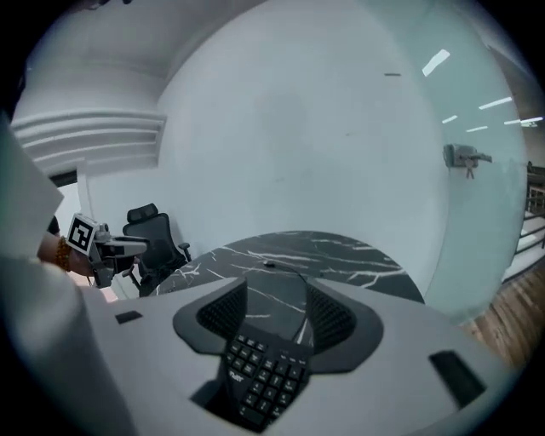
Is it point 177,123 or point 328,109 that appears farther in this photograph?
point 177,123

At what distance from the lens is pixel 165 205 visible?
4.742 feet

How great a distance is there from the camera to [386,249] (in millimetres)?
500

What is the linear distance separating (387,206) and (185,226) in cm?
174.2

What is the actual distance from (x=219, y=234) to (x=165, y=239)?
0.752m

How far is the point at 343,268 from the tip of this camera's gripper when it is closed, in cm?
32.3

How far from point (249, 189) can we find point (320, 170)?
1.383 feet

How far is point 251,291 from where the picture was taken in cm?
31.7

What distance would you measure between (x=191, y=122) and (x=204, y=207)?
2.467 feet

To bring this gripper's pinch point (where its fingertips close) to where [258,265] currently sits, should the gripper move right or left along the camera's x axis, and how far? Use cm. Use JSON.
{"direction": "left", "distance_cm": 5.5}

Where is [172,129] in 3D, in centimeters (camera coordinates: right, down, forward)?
(-108.0, -91.8, 96.8)

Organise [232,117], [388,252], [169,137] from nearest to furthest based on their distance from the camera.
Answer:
[388,252] < [232,117] < [169,137]

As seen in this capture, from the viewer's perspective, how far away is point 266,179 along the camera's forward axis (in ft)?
2.253

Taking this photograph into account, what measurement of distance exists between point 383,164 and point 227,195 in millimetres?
895

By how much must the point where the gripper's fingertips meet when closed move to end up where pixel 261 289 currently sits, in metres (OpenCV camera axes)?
(-0.031, 0.146, 0.213)

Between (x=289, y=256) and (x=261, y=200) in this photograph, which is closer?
(x=289, y=256)

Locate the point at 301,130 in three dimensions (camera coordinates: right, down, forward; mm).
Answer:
(120, -409, 538)

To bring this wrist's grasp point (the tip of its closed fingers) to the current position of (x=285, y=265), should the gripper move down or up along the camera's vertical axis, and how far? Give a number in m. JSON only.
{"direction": "down", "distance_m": 0.110}

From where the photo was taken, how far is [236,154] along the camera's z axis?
0.727 meters

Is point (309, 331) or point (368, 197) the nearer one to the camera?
point (309, 331)

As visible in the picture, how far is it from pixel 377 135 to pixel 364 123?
0.261 feet

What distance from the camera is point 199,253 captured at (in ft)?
4.236

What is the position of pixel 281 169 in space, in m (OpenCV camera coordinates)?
(0.029, -0.241, 0.638)

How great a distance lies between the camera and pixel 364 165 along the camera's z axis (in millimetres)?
466

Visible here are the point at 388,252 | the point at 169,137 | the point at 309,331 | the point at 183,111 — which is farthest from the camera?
the point at 169,137

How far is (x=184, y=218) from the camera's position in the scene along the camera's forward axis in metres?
1.241

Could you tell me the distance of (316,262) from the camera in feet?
1.290
